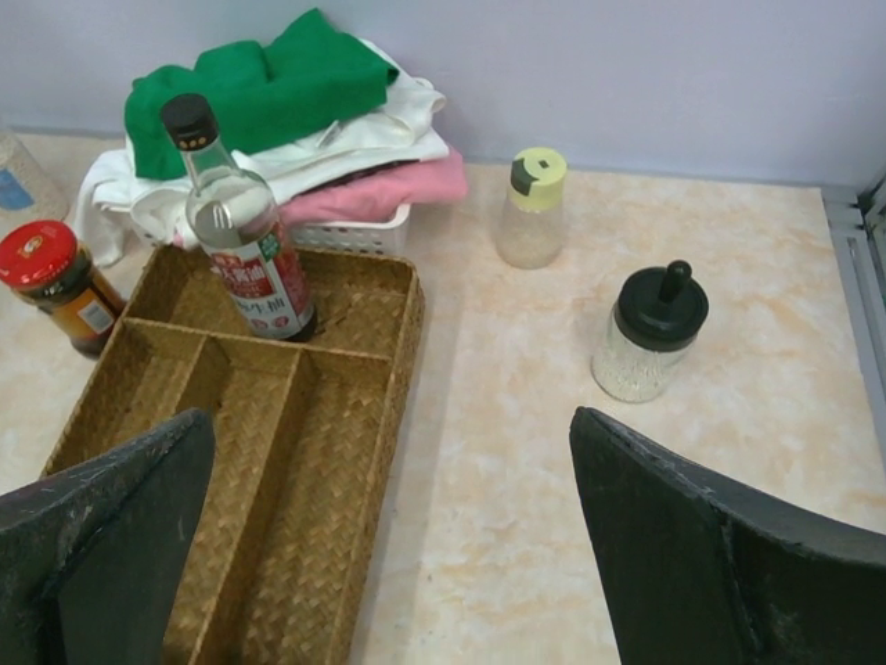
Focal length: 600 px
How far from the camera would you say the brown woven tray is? roughly 51.1 centimeters
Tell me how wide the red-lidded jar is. roughly 5.9 centimeters
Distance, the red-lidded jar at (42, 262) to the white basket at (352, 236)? roughly 25.2 centimeters
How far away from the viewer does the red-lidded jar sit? roughly 46.5 centimeters
